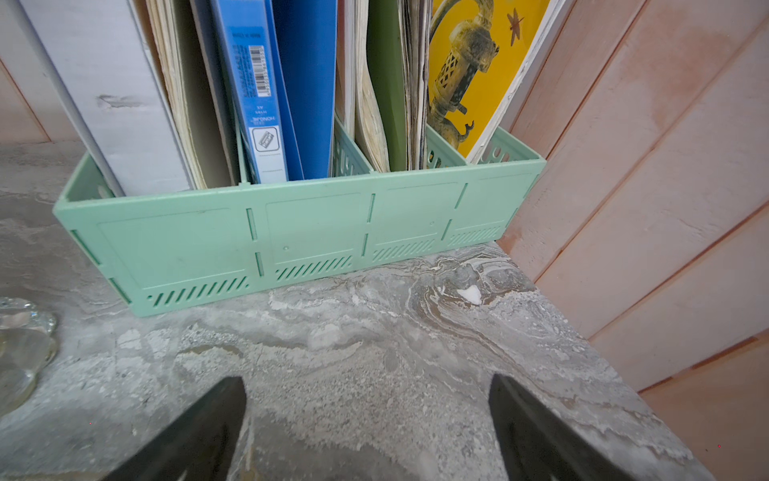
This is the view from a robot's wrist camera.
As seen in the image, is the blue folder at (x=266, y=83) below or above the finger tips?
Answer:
Above
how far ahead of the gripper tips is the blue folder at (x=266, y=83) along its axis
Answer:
92 millimeters
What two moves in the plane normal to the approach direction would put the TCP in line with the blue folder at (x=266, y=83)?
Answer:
54 millimeters left, 92 millimeters up
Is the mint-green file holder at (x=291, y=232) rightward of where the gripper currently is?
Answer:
No
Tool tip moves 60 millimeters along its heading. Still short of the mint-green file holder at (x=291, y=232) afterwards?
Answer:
Yes
